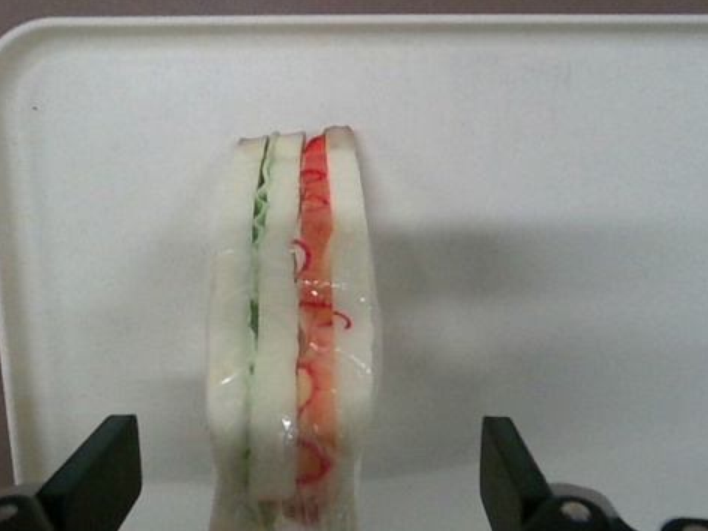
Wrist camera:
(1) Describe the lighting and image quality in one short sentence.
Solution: The lighting is soft and somewhat dim, and the image is slightly soft and grainy.
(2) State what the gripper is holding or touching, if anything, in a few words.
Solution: Nothing
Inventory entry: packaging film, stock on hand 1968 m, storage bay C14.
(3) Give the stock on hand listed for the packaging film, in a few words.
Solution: 1968 m
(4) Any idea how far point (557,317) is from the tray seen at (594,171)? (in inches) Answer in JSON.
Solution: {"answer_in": 2.5}
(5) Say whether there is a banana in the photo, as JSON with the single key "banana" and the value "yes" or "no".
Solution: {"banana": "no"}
